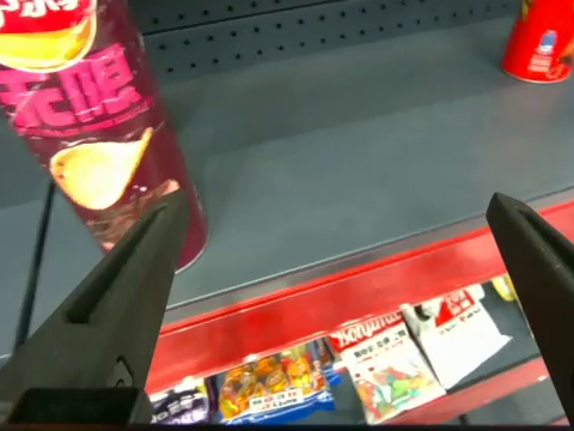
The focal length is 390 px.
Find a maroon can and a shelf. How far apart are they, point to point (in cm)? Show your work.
Maroon can: at (97, 132), depth ≈ 17.2 cm
Shelf: at (385, 144), depth ≈ 33.0 cm
Offset across the image ≈ 15.9 cm
Depth offset = 33.0 - 17.2 = 15.8 cm
Total distance = sqrt(offset across the image^2 + depth offset^2) = sqrt(15.9^2 + 15.8^2) = 22.4 cm
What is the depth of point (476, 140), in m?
0.327
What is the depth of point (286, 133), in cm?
35.0
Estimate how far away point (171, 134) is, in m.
0.207
